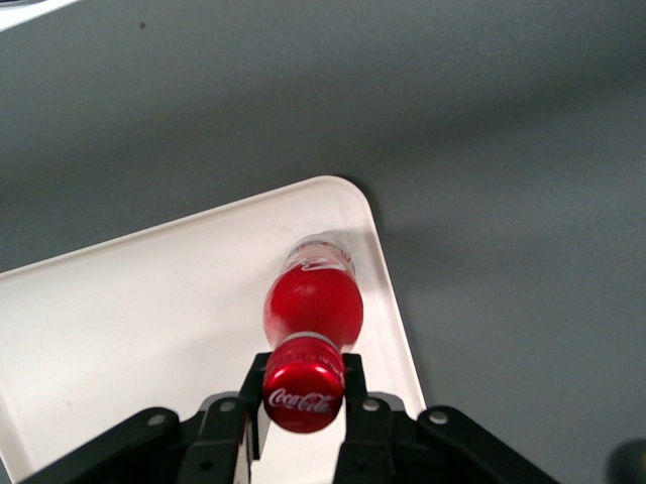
* **depth order the point at [318, 407] vs the point at [517, 301] - farther:** the point at [517, 301]
* **estimated depth of the tray at [141, 312]:** 12.9 in
* **line length the tray at [141, 312] to the point at [389, 176]:** 9.2 in
* **the point at [456, 211] z distance from camera:** 12.1 in
* **the point at [190, 108] range from camera:** 11.9 in
* **the point at [533, 277] z-depth:** 12.3 in
